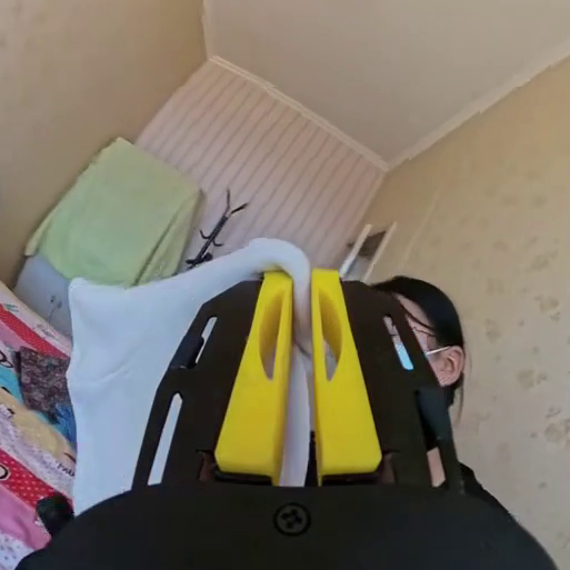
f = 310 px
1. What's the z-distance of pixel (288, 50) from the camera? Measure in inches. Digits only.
81.4
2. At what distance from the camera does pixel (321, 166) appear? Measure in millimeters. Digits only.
2812
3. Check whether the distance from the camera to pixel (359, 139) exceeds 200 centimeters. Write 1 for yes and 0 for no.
1
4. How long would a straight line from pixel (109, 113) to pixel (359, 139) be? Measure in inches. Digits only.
86.4
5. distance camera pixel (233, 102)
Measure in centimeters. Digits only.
262.9
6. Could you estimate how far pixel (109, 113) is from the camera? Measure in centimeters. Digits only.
195.5
